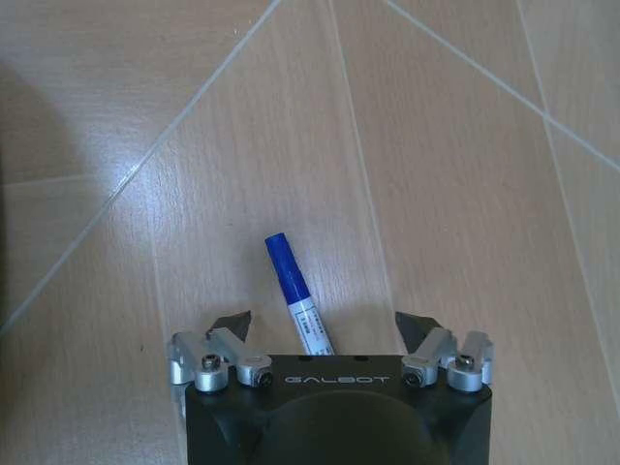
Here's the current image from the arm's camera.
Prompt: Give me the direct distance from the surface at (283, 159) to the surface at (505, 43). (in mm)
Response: 184 mm

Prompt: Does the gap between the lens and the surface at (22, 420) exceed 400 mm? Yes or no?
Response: no

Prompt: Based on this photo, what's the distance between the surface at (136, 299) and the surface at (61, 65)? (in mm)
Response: 153 mm

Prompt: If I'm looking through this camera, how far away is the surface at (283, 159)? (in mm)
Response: 243 mm

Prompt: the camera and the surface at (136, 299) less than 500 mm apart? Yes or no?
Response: yes

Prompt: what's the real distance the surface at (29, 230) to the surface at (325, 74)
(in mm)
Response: 207 mm

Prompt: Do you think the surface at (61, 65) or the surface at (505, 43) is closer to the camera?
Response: the surface at (61, 65)

